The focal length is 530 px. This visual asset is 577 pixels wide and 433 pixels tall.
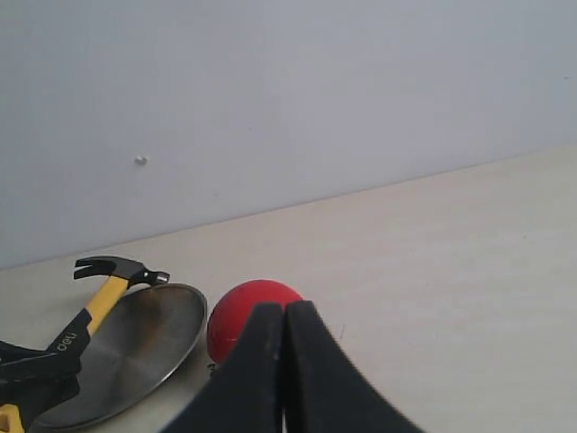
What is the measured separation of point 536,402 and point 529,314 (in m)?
0.08

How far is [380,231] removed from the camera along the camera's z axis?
0.60m

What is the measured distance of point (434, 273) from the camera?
0.50 meters

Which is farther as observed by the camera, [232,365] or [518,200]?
[518,200]

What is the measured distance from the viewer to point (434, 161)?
65.7cm

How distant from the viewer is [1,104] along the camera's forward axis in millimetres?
746

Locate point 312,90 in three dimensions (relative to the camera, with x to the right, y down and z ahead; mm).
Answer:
(29, -154, 637)

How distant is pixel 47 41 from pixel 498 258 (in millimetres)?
599

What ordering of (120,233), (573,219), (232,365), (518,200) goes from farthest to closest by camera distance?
(120,233), (518,200), (573,219), (232,365)

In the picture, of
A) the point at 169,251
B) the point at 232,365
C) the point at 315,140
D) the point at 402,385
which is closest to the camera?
the point at 232,365

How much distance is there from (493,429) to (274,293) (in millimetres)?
184

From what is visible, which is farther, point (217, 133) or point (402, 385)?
point (217, 133)

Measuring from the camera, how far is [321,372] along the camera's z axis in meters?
0.09

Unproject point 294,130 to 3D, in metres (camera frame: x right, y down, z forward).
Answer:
(0.008, -0.110, 0.672)

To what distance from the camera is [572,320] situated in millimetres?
399

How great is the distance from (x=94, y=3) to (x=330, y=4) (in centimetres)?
29.0

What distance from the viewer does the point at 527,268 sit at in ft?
1.52

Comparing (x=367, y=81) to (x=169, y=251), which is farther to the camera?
(x=169, y=251)

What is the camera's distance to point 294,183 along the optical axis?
2.345 ft

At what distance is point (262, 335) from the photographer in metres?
0.10

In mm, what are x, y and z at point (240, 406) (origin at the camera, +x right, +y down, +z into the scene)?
(-7, 27, 77)

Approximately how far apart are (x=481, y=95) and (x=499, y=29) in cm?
7.4

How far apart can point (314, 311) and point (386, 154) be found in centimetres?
57.6
